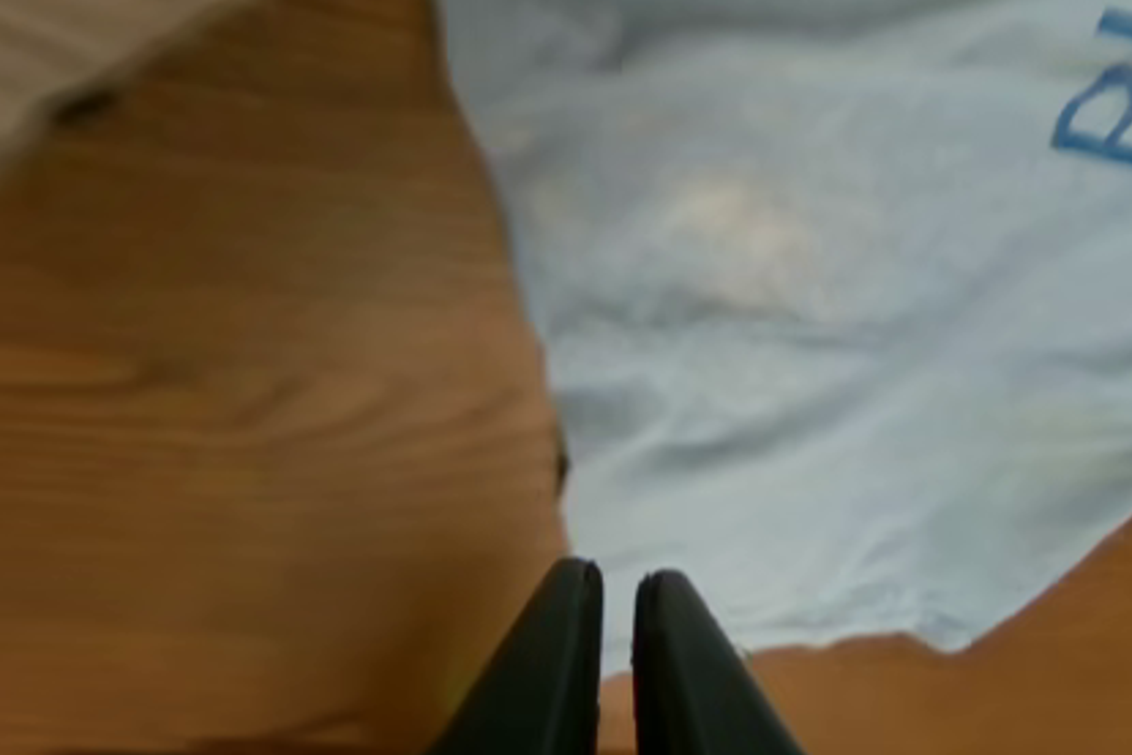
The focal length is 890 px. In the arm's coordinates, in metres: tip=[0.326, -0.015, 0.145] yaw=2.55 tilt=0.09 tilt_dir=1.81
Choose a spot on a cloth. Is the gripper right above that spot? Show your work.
Cloth: at (977, 96)
Going straight down, the gripper lands at: (586, 148)
Offset right in the image ≈ 0.095 m
Offset up in the image ≈ 0.012 m
Image right, in the arm's axes = (cos(yaw), sin(yaw)) = (cos(2.55), sin(2.55)) = (-0.830, 0.558)
Image up, in the arm's axes = (-sin(yaw), cos(yaw)) = (-0.558, -0.830)
Move = offset right × image right + offset up × image up = 0.095 × (-0.830, 0.558) + 0.012 × (-0.558, -0.830) = (-0.086, 0.043) m
Target = tip + move = (0.326, -0.015) + (-0.086, 0.043) = (0.240, 0.028) m
Length of the move = √((-0.086)² + 0.043²) = 0.096 m
Lined up (within 0.02 m)? 0.096 ≥ 0.02, so no
